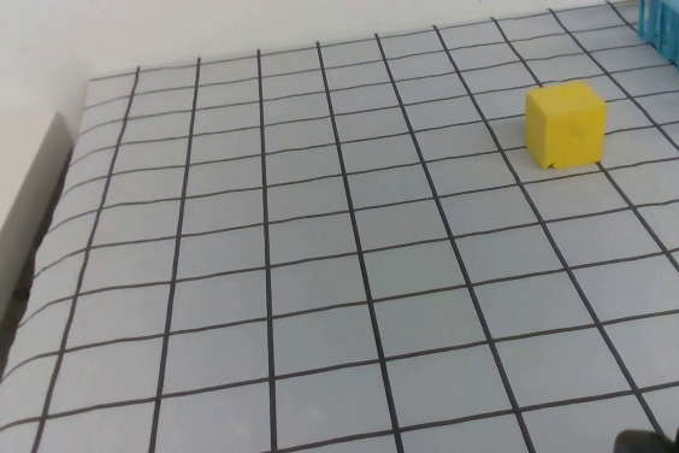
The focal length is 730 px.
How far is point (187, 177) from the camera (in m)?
0.491
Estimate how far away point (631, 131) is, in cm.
49.1
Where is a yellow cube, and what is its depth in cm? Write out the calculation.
Location: (566, 119)
Edge pixels: (565, 83), (565, 166)
Size in the image = 166 − 83 = 83 px
True size ≈ 5.3 cm
Depth = focal length × true size ÷ size in the image = 730 × 5.3 ÷ 83 = 46.6 cm
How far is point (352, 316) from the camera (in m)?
0.367
